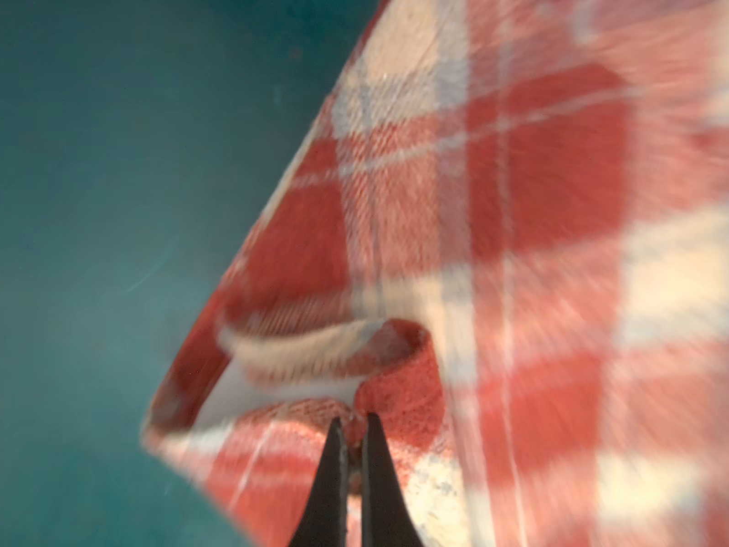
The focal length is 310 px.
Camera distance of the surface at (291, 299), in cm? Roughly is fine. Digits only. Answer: 11
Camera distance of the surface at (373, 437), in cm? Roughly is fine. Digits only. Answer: 8
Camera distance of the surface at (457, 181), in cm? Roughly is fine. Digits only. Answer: 10
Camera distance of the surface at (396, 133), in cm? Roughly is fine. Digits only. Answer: 10
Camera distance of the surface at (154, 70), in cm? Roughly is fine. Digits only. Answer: 10
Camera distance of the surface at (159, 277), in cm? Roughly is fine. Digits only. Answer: 11
